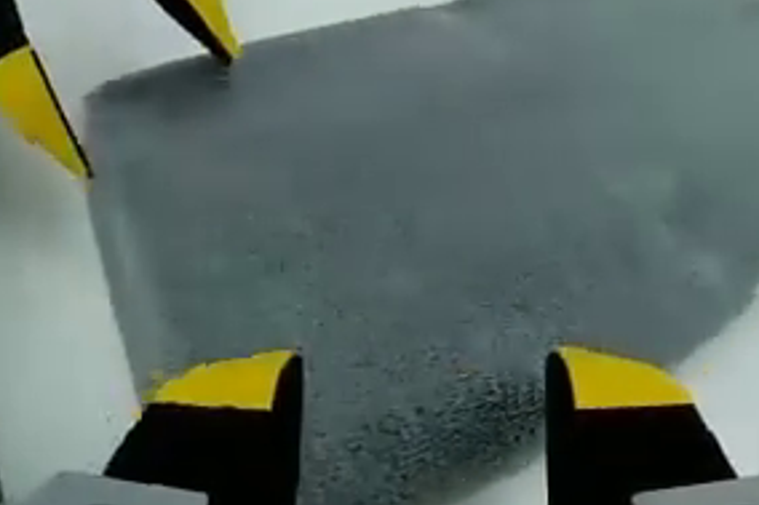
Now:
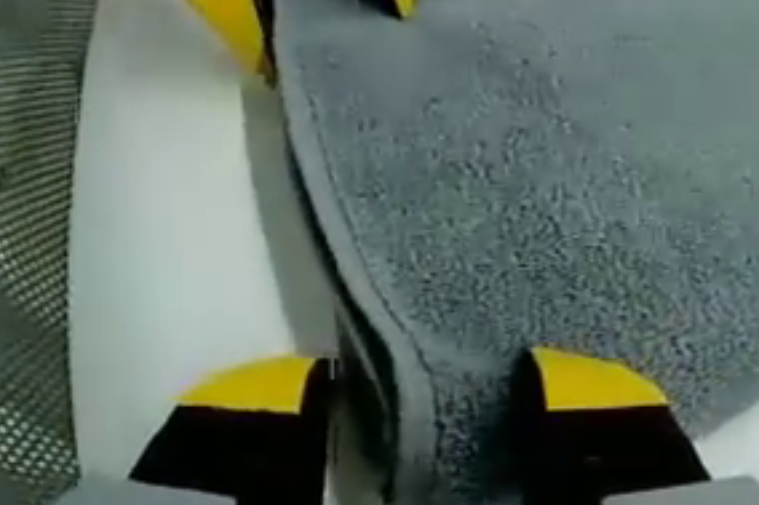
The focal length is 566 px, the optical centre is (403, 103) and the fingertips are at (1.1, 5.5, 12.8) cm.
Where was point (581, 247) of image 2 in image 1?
[407, 307]
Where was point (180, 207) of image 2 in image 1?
[54, 308]
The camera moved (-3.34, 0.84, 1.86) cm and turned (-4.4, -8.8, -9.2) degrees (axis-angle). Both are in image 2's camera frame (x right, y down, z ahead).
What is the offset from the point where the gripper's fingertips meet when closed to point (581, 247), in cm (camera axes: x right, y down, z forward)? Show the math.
Match in image 1: (407, 307)
Lens distortion: too large to triangulate
Depth ≈ 13.4 cm
Right of the camera ≈ 4.5 cm
Down from the camera ≈ 3.6 cm
From the fingertips = (right, down, depth) - fingertips = (4.5, 3.6, 13.4) - (1.1, 5.5, 12.8) = (3.4, -1.9, 0.6) cm
Between the fingers? no
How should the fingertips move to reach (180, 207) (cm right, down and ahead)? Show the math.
Match in image 1: (54, 308)
Lens distortion: too large to triangulate
Depth ≈ 15.3 cm
Right of the camera ≈ -6.5 cm
Down from the camera ≈ 3.0 cm
From the fingertips = (right, down, depth) - fingertips = (-6.5, 3.0, 15.3) - (1.1, 5.5, 12.8) = (-7.6, -2.5, 2.5) cm
Between the fingers? no
